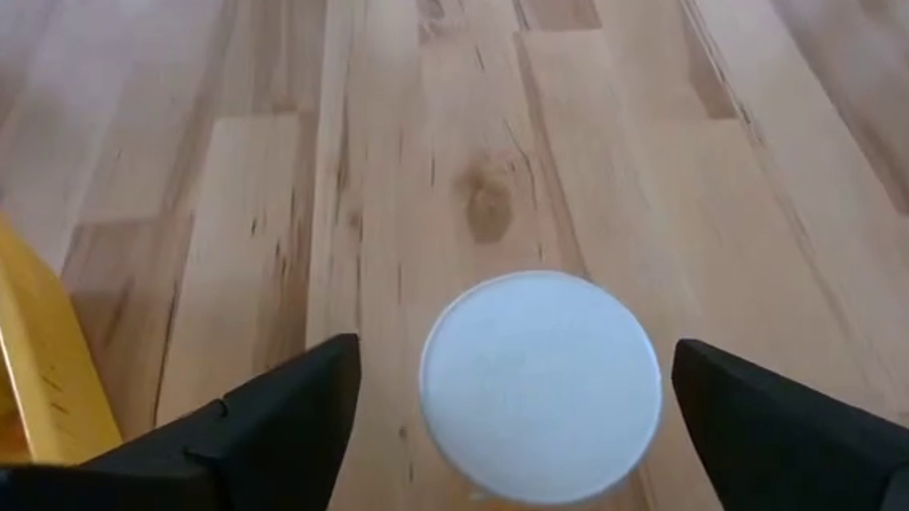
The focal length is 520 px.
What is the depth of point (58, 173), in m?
0.20
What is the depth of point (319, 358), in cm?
9.2
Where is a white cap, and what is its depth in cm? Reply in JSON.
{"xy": [541, 367], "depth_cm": 9.4}
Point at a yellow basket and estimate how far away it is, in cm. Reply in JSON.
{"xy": [37, 417], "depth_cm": 9.9}
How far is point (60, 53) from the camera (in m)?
0.23
